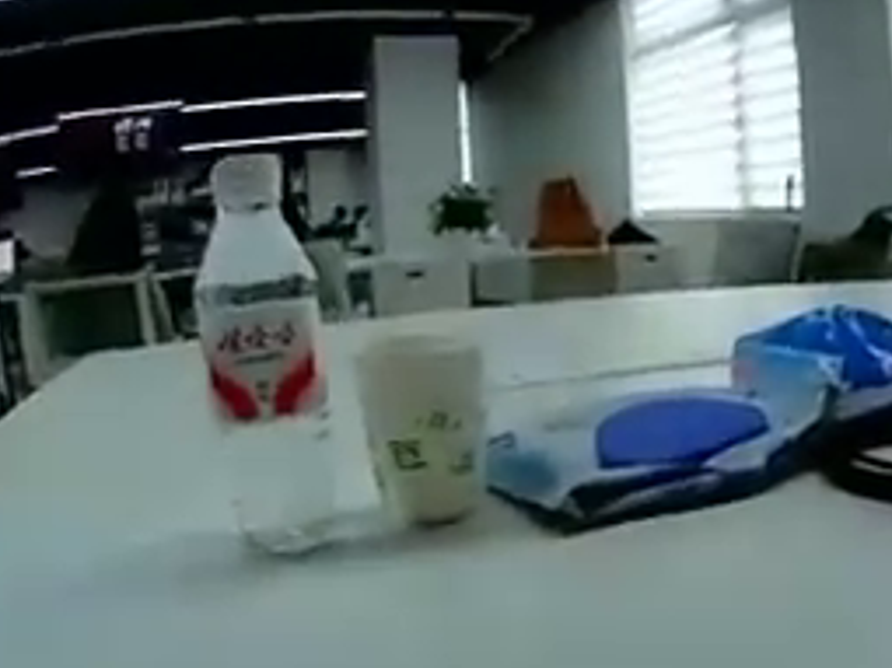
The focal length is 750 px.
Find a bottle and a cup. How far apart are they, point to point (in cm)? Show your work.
Bottle: at (264, 375), depth ≈ 29.6 cm
Cup: at (418, 382), depth ≈ 32.6 cm
Gap across the image ≈ 6.1 cm
Depth gap = 32.6 - 29.6 = 3.0 cm
Straight-line distance = sqrt(gap across the image^2 + depth gap^2) = sqrt(6.1^2 + 3.0^2) = 6.8 cm
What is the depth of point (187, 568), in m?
0.31
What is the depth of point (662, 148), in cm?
482.8
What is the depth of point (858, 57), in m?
3.05
